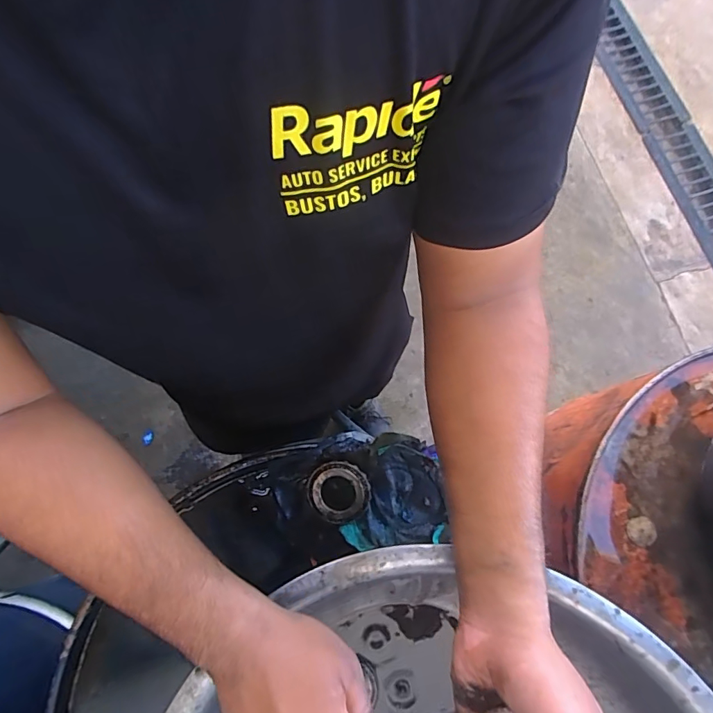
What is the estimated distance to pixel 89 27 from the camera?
0.16m

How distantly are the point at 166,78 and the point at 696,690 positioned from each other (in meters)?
0.53

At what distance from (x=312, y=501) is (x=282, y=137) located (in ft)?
1.30

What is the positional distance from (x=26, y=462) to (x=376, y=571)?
27.7 cm

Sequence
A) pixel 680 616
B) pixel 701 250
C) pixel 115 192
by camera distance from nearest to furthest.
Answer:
1. pixel 115 192
2. pixel 680 616
3. pixel 701 250

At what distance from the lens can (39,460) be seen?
0.934 ft

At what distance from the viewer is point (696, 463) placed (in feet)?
1.76

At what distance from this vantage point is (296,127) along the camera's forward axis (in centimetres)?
19.8

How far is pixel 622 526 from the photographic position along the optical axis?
1.705 ft

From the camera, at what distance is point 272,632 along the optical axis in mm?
289

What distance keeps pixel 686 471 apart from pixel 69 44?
0.67 m

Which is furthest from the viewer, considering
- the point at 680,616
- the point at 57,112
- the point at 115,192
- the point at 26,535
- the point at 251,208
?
the point at 680,616

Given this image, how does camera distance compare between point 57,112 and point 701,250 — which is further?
point 701,250

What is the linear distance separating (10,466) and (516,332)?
13.53 inches

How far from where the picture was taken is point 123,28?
0.529ft

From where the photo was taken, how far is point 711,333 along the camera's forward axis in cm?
154.7

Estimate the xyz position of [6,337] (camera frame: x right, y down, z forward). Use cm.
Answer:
(-23.0, -1.1, 29.5)

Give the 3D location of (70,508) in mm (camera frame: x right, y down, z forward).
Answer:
(-184, 99, 284)

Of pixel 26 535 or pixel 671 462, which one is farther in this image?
pixel 671 462

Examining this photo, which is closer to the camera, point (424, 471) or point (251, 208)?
point (251, 208)

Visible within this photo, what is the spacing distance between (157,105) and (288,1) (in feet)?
0.20

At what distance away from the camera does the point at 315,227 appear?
242 millimetres

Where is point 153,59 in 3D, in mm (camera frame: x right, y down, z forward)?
(-74, -108, 169)
